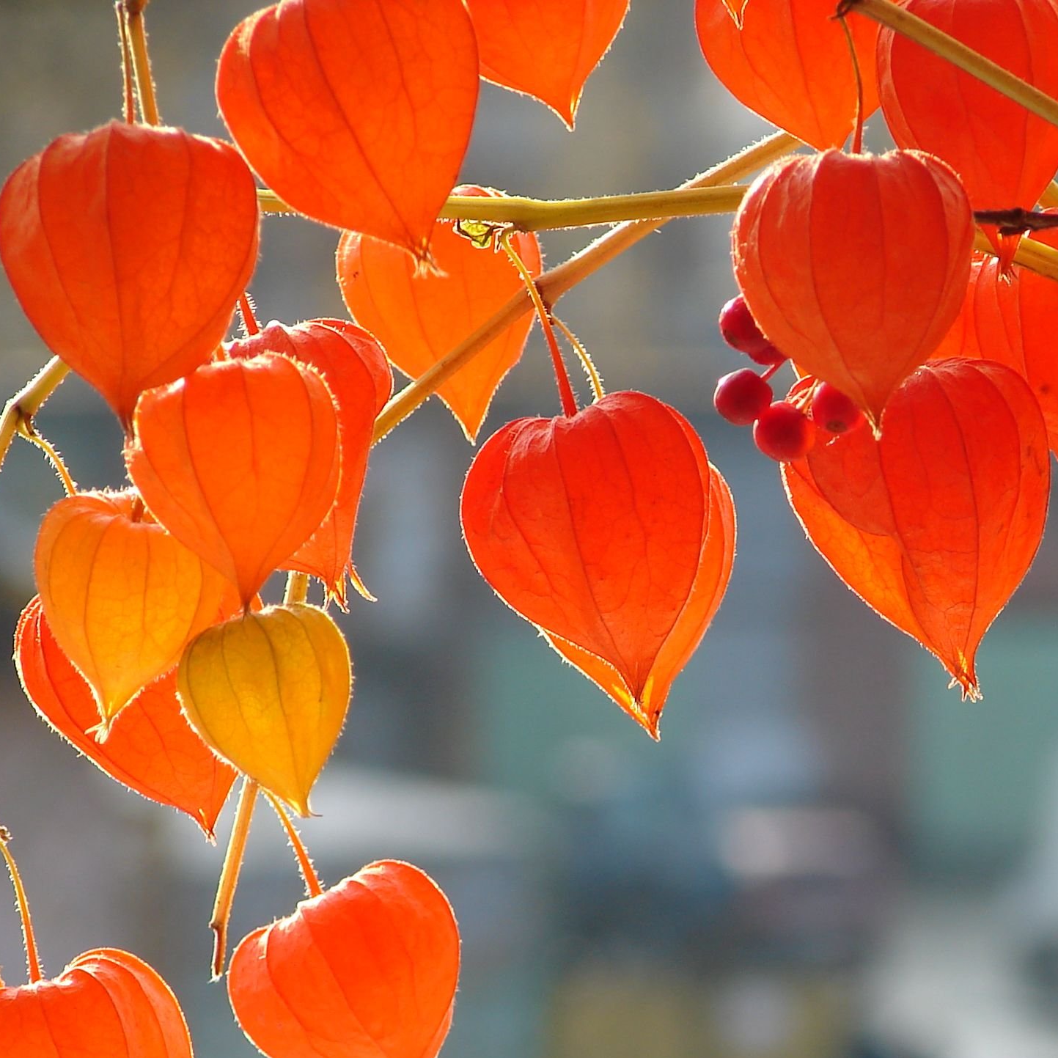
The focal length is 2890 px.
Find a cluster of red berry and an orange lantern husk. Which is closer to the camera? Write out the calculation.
Cluster of red berry: pixel (761, 402), depth ≈ 54.3 cm
Orange lantern husk: pixel (607, 540), depth ≈ 47.1 cm
Depths: 47.1 < 54.3
Closer to the camera: orange lantern husk
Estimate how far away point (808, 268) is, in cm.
44.4
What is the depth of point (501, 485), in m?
0.482
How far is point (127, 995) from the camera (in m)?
0.488
